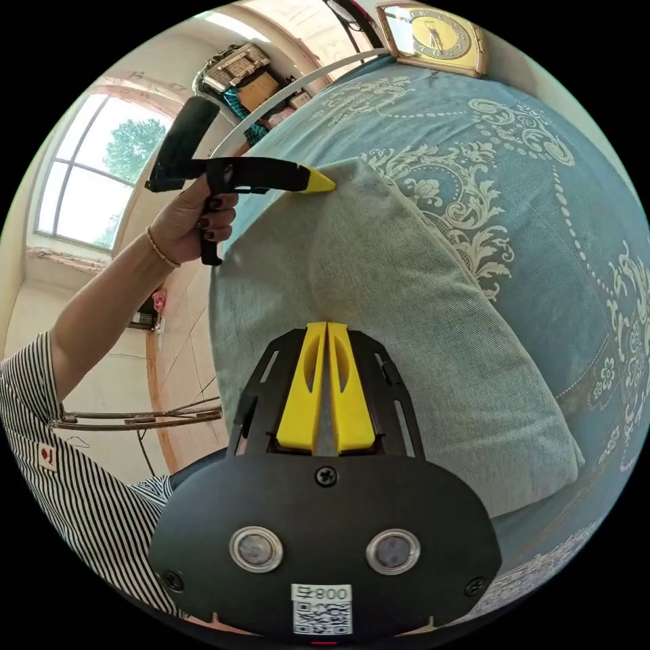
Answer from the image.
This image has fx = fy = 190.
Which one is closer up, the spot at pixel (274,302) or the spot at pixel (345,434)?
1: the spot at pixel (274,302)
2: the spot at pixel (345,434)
2
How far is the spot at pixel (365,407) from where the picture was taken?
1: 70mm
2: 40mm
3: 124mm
1
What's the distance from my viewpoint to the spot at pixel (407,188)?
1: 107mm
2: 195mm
2
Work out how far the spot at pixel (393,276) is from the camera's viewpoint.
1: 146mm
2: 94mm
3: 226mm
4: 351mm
1
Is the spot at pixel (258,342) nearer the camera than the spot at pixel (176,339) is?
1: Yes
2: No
1
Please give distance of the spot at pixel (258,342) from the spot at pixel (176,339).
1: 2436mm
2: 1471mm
1
